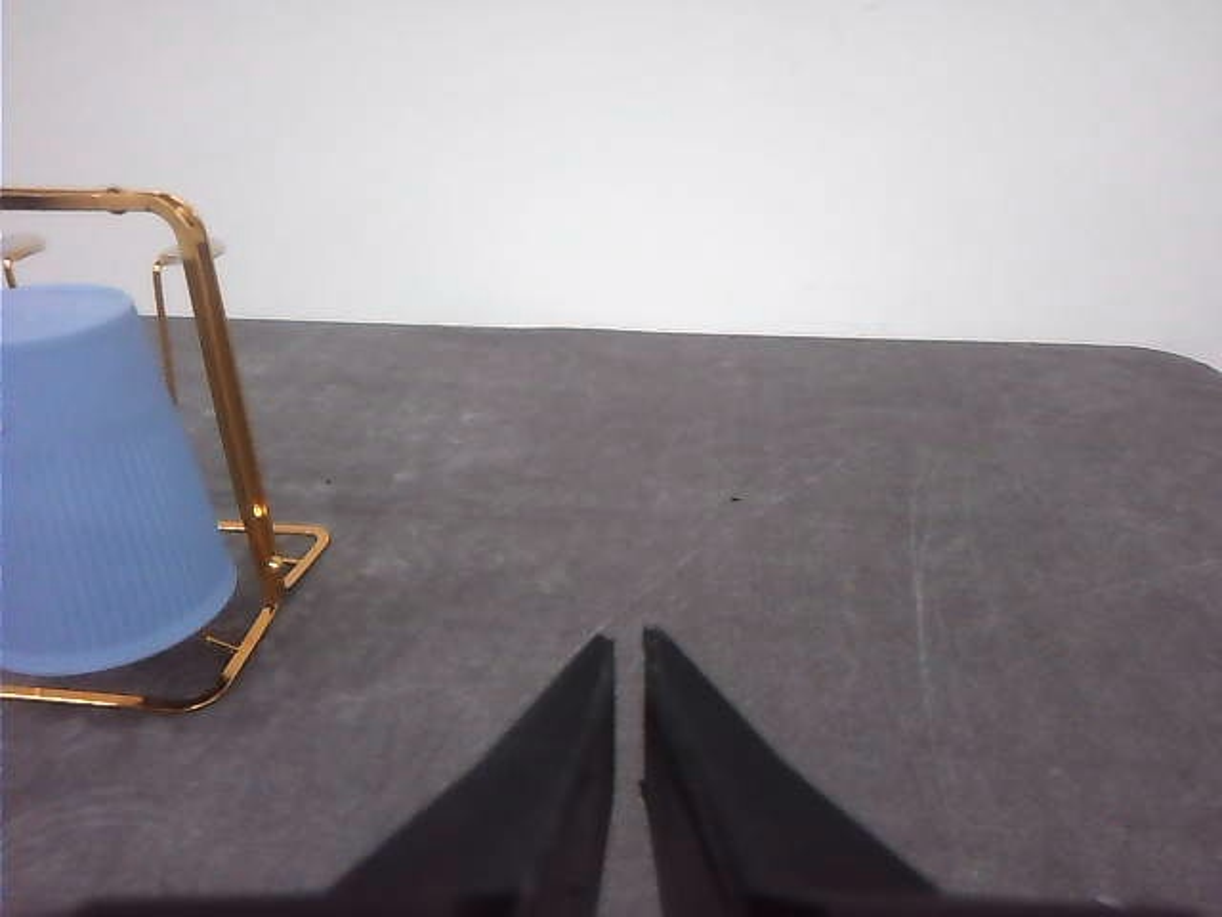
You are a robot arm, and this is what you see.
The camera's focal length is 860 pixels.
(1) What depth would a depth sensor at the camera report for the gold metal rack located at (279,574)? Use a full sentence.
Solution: The distance from the camera to the gold metal rack located at (279,574) is 36.9 centimeters.
